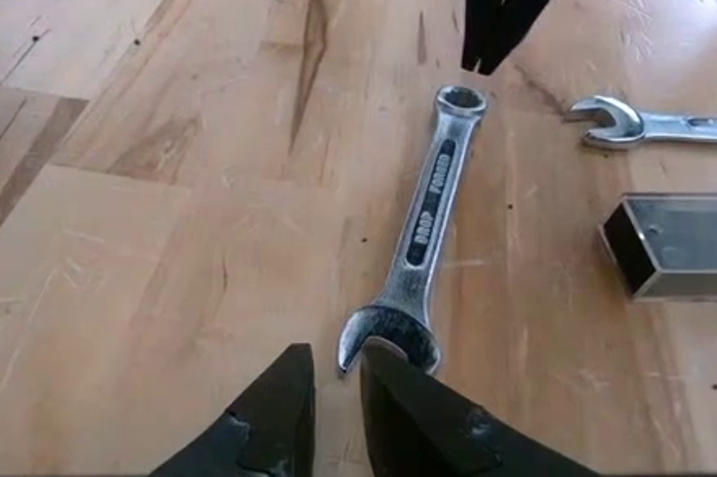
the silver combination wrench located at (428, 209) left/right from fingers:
right by 1 in
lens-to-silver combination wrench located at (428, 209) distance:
6 in
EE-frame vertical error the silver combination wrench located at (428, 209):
up by 1 in
